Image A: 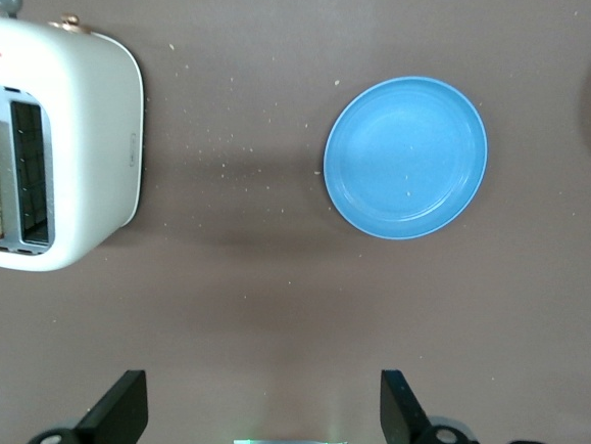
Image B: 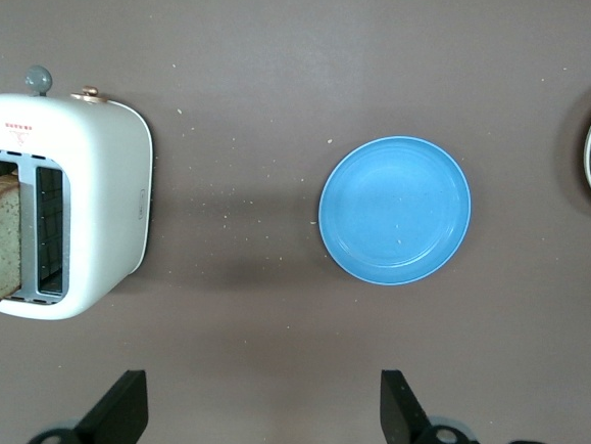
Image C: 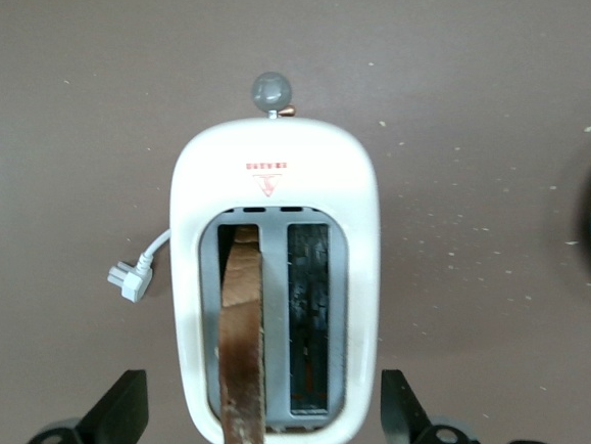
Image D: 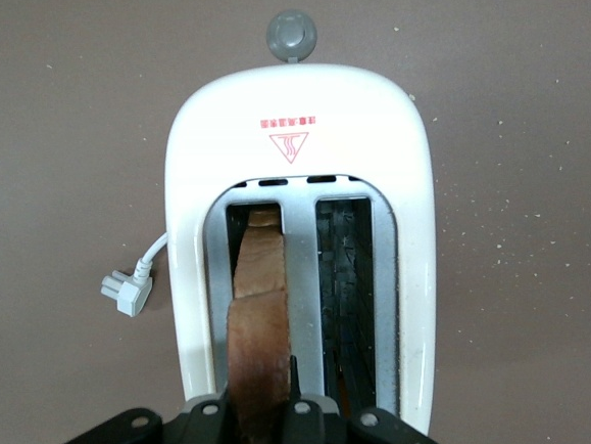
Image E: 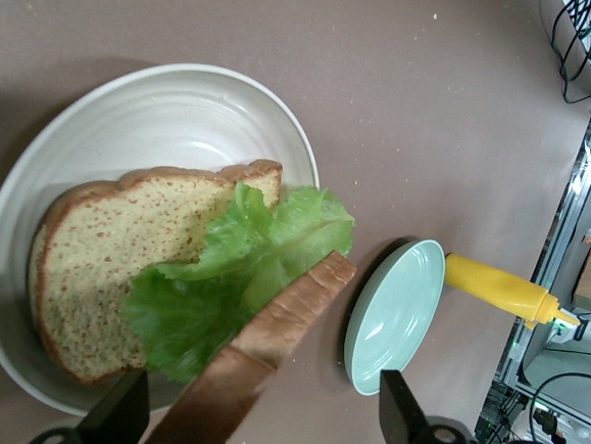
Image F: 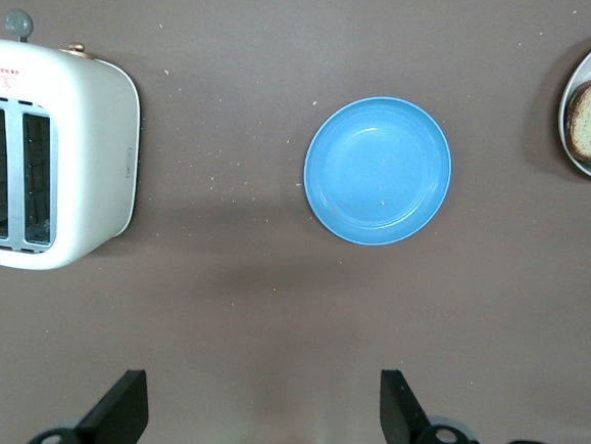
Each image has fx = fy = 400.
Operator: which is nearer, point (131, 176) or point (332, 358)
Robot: Pretty sure it's point (131, 176).
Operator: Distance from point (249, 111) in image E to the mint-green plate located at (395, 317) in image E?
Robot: Somewhere around 37.2 cm.
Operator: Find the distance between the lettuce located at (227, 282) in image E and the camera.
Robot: Approximately 22.0 cm.
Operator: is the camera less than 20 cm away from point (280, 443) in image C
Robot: No.
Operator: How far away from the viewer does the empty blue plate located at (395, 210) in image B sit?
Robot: 53.4 cm from the camera.
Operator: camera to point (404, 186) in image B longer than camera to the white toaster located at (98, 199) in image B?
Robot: Yes.
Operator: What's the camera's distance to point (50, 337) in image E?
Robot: The camera is 18.0 cm from point (50, 337) in image E.
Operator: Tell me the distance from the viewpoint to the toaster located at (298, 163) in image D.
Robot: The depth is 17.7 cm.
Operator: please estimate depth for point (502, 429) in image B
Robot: I'd estimate 63.0 cm.
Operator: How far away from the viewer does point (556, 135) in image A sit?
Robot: Somewhere near 49.9 cm.
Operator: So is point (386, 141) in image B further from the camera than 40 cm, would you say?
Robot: Yes.
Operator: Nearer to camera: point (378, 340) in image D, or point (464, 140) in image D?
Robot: Point (378, 340) in image D is closest.
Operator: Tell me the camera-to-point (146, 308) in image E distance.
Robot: It's 20.4 cm away.
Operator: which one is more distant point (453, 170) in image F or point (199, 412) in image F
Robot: That would be point (199, 412) in image F.
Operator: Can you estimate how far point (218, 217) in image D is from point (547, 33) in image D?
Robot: Close to 31.2 cm.
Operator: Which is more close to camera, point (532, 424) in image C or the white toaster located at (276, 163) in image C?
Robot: The white toaster located at (276, 163) in image C is nearer the lens.
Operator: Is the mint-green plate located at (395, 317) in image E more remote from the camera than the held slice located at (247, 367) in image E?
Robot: Yes.
